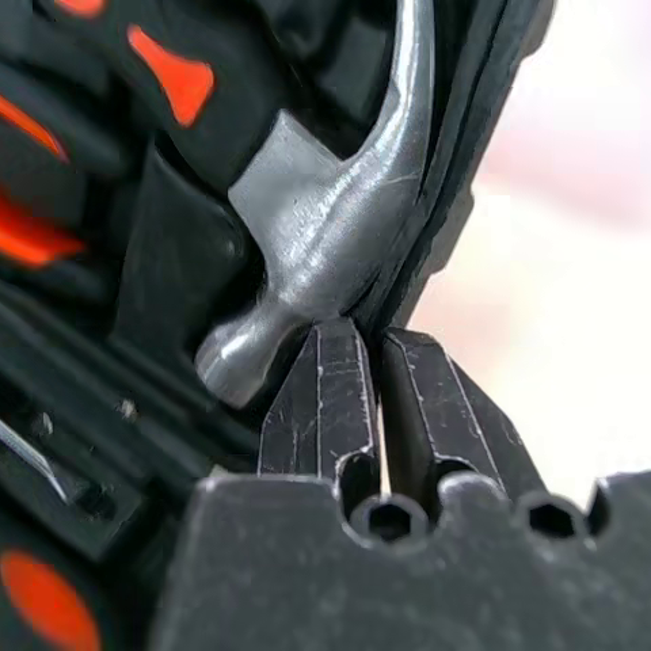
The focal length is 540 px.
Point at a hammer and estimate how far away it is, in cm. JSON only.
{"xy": [326, 216], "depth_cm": 8.4}
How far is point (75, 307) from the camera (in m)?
0.116
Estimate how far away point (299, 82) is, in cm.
8.1
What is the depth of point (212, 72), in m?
0.079
